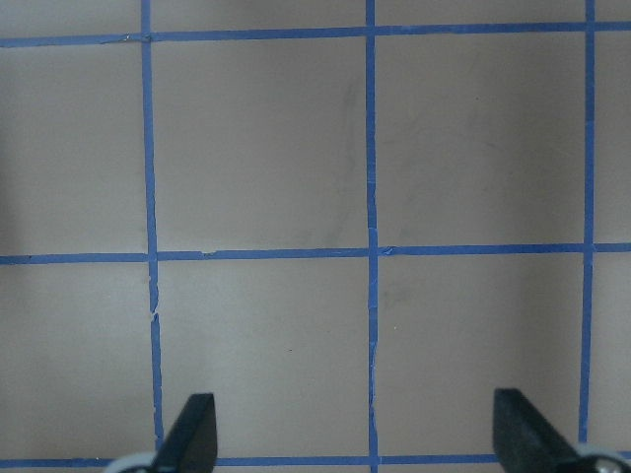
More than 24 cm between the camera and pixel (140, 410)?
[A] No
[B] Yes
B
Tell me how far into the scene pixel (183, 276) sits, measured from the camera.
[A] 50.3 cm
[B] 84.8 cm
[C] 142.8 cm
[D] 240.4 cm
A
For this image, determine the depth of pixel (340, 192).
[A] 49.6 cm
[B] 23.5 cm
A
